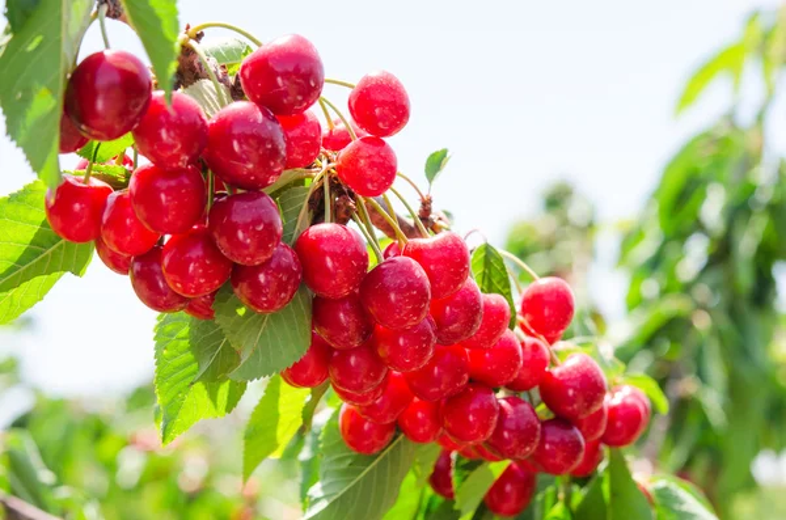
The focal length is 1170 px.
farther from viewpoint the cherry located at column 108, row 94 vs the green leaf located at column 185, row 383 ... The green leaf
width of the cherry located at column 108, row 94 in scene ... 0.9 inches
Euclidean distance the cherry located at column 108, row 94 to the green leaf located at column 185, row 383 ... 4.2 inches
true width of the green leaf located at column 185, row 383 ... 1.3 inches
